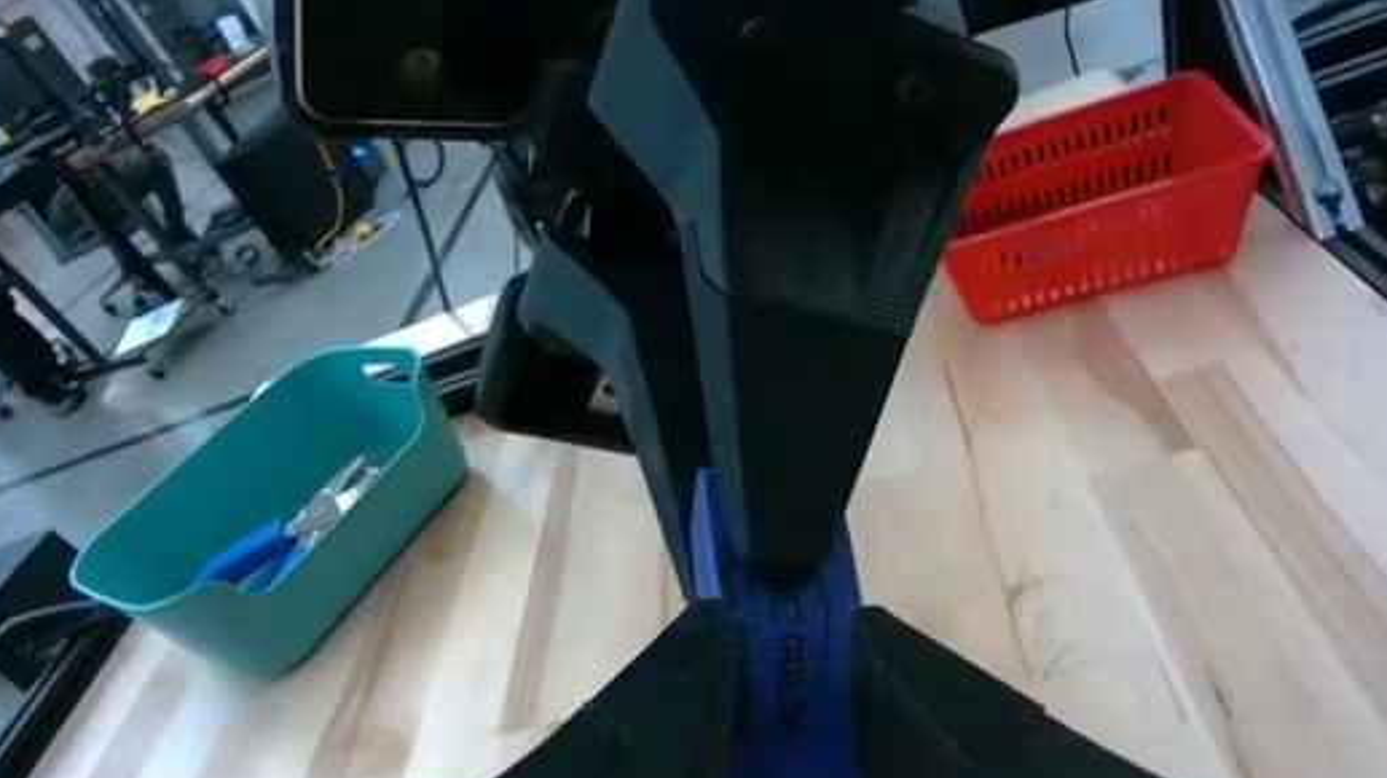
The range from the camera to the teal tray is 58.2 cm.
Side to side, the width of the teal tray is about 18.6 cm.
